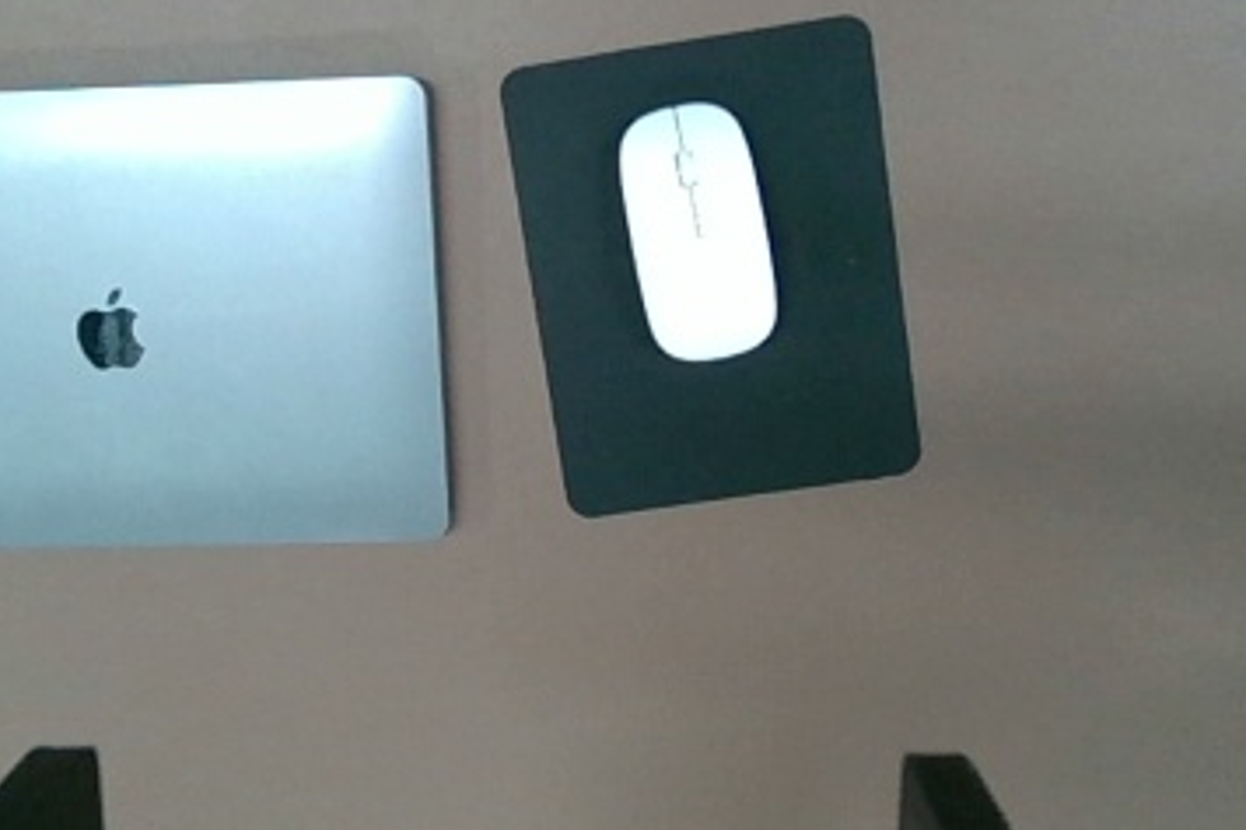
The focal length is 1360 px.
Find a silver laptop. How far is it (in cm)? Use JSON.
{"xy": [96, 316], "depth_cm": 61.7}
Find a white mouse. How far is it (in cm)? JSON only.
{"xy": [687, 159], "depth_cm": 58.3}
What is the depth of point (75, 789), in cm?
14.5
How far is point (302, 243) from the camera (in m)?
0.607
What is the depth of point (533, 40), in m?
0.599
